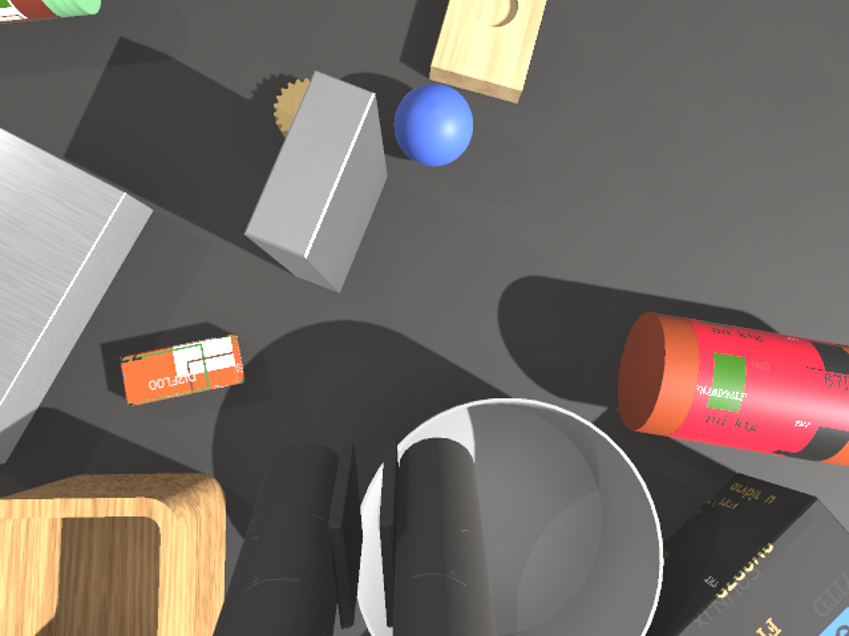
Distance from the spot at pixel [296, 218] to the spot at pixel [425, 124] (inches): 3.8 inches
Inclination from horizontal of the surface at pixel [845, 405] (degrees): 4 deg
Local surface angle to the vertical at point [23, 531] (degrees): 0 deg
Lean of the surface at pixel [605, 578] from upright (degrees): 5 deg
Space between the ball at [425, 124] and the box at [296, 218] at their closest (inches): 0.5 inches
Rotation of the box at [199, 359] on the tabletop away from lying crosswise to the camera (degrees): 12 deg
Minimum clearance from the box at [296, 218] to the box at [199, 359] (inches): 1.7 inches
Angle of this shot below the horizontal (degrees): 85 deg
